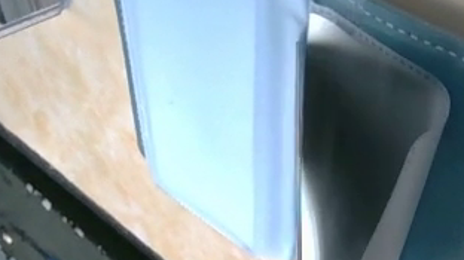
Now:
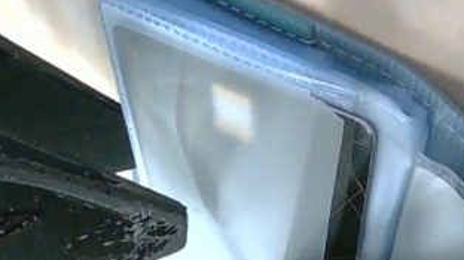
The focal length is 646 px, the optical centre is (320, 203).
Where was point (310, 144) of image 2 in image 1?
[267, 38]
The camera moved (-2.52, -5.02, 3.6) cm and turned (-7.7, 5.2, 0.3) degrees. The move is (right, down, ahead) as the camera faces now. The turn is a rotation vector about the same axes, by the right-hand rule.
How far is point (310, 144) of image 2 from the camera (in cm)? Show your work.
Same point in image 1: (267, 38)
Lens distortion: small
With the camera's turn undone = (267, 38) rotated by (7.7, -5.2, -0.3) degrees = (202, -61)
Parallax in y = -61 - 144 = -205 px
Pixels from centre = -61 - 203 = -264 px
Depth = (focal length · move down - pixels from centre · move ahead) / parallax = (646 · (-5.02) - (-264) · 3.6) / (-205) = (-3242.92 - (-950.4)) / (-205) = -2292.52 / (-205) = 11.2 cm
